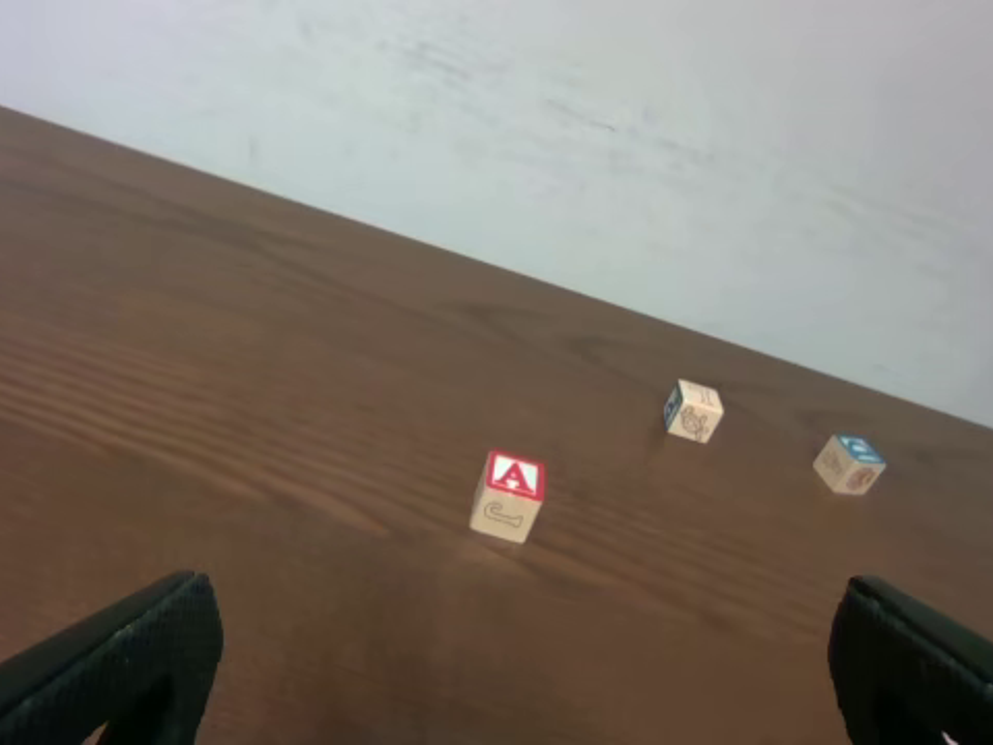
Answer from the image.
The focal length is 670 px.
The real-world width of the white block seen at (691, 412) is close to 1.5 inches.
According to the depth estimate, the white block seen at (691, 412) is 18.0 inches from the camera.
